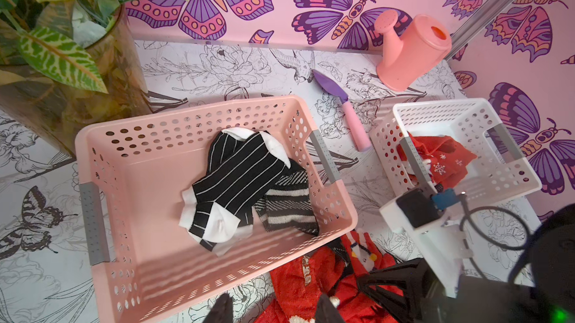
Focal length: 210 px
Query: From the wrist camera's view, if the gripper slides right, is it moving toward or away from the pink handle?
Result: toward
Query: If this photo were mirrored horizontally, on which side of the pink handle would the gripper appear, left or right?
Result: right
